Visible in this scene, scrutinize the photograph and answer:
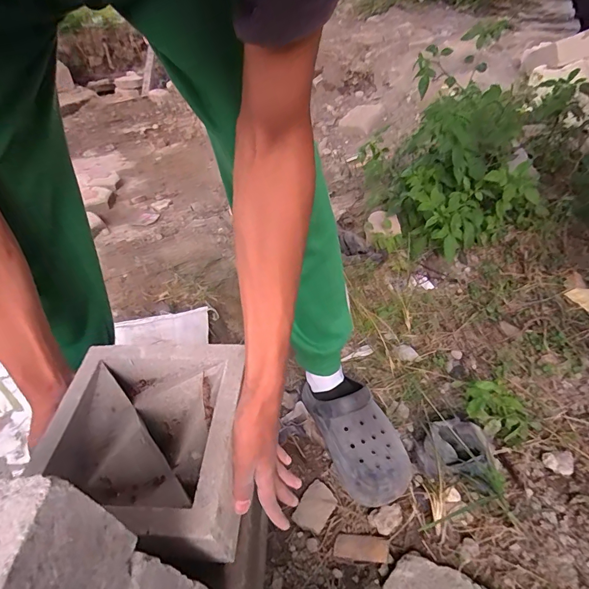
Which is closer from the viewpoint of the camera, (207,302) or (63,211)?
(63,211)

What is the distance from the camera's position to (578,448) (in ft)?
1.869

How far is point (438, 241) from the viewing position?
87.5 centimetres

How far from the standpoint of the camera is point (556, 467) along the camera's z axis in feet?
1.834

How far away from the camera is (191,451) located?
39.8 centimetres

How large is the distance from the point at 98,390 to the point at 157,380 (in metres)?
0.067

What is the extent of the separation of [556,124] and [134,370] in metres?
1.166

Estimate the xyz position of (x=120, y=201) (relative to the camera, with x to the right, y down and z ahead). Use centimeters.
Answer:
(-75.7, -40.3, 163.7)

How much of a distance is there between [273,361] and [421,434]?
42.2 cm

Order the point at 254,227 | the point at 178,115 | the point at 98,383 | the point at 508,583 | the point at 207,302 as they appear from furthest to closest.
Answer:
the point at 178,115 → the point at 207,302 → the point at 508,583 → the point at 98,383 → the point at 254,227

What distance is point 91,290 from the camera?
0.555 meters

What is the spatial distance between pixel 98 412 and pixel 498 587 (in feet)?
1.815

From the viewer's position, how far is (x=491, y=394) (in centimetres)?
59.1

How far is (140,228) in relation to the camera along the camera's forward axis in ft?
4.778

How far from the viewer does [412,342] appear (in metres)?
0.823

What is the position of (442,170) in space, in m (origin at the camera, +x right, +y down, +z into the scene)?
(0.360, -0.302, 0.912)

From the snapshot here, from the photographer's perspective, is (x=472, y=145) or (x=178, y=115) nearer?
(x=472, y=145)

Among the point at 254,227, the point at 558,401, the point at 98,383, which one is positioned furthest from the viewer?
the point at 558,401

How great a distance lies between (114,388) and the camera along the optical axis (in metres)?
0.450

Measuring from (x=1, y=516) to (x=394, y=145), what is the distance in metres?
1.792

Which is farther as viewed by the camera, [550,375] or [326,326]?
[550,375]

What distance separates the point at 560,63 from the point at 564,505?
5.550ft

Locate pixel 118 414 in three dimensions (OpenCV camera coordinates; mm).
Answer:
(-205, 140, 438)
